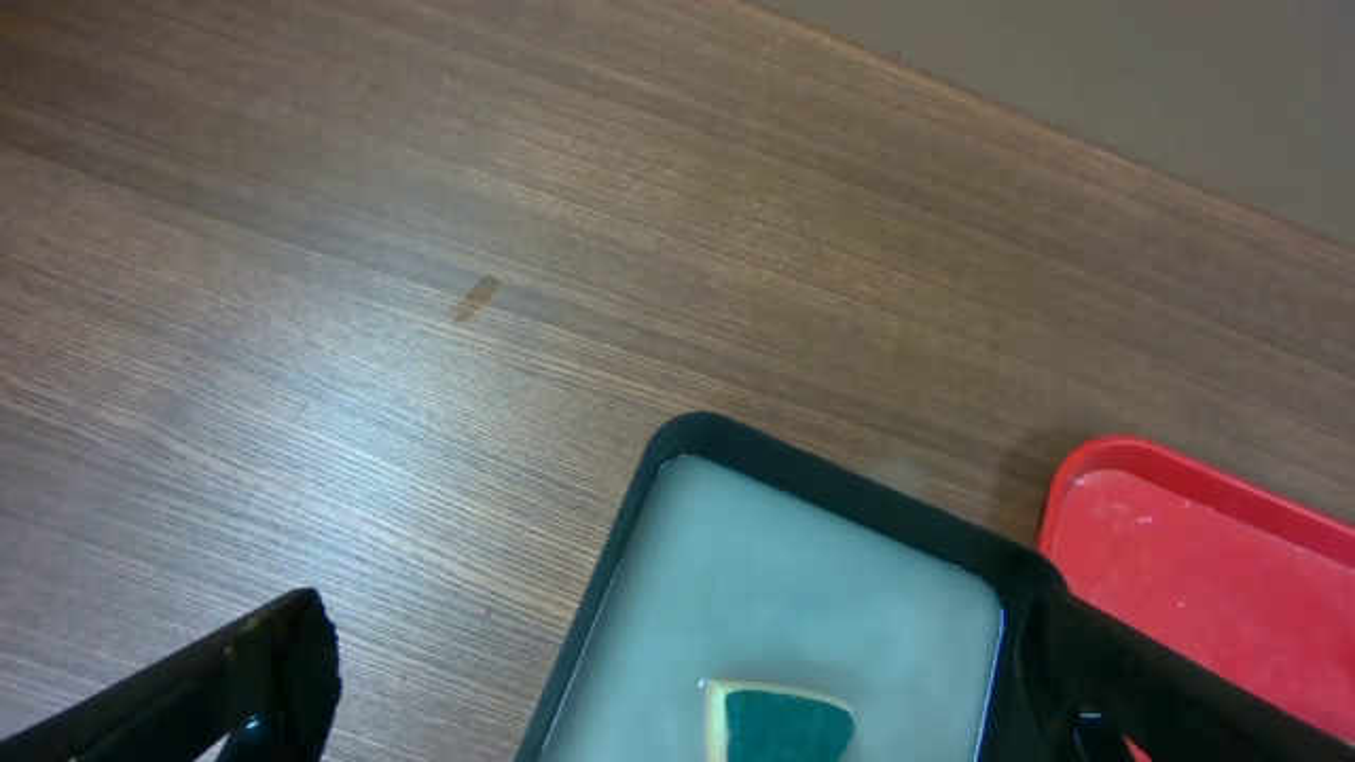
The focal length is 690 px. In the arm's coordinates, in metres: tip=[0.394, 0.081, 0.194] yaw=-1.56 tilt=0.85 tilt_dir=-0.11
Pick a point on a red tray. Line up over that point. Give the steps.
Red tray: at (1188, 551)
Going straight down, the gripper lands at: (610, 647)
Offset right in the image ≈ 0.283 m
Offset up in the image ≈ 0.045 m
Image right, in the arm's axes = (cos(yaw), sin(yaw)) = (cos(-1.56), sin(-1.56)) = (0.011, -1.000)
Image up, in the arm's axes = (-sin(yaw), cos(yaw)) = (1.000, 0.011)
Move = offset right × image right + offset up × image up = 0.283 × (0.011, -1.000) + 0.045 × (1.000, 0.011) = (0.048, -0.283) m
Target = tip + move = (0.394, 0.081) + (0.048, -0.283) = (0.442, -0.202) m
Length of the move = √(0.048² + (-0.283)²) = 0.287 m
Lined up to begin with (within 0.02 m)? 0.287 ≥ 0.02, so no
